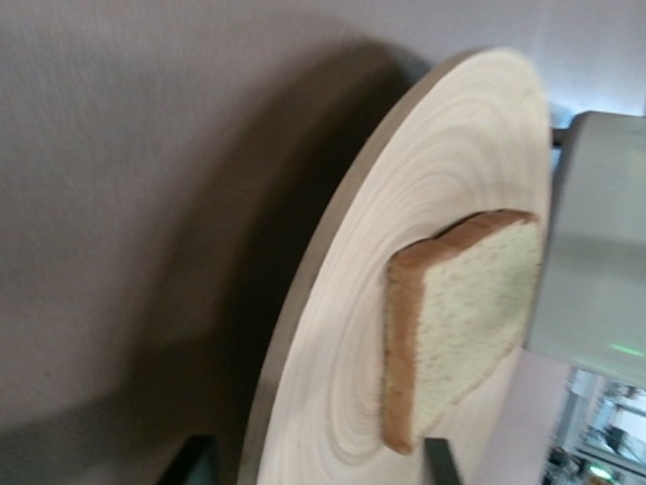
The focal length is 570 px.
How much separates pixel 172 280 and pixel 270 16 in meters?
0.087

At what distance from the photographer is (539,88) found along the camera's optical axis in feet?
0.916

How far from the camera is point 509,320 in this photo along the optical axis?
34.5 cm

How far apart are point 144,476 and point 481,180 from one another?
7.75 inches

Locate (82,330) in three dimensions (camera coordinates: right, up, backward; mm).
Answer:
(-62, -23, -150)

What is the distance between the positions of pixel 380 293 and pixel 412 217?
3.4cm

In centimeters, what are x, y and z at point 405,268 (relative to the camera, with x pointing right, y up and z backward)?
(3.3, -1.1, -22.7)

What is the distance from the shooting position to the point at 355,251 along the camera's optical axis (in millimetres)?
190

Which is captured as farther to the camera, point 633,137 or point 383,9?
point 633,137

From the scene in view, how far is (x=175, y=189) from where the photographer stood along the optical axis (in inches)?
6.48

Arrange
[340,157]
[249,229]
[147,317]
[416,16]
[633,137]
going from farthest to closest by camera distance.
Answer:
[633,137] → [416,16] → [340,157] → [249,229] → [147,317]

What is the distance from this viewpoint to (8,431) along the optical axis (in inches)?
5.43

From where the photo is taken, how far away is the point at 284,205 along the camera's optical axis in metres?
0.208

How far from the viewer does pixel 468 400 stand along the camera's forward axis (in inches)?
14.68

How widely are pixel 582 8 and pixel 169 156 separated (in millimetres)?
472

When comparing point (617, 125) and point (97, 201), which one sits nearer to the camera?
point (97, 201)

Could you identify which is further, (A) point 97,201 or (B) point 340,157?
(B) point 340,157

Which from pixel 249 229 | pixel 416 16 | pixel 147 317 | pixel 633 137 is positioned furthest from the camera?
pixel 633 137

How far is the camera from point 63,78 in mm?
131

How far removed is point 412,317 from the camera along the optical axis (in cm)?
23.4

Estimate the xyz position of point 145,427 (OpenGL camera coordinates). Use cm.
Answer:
(-5.5, -5.7, -17.5)

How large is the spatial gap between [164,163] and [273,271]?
67 mm

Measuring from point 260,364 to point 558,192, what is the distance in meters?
0.381
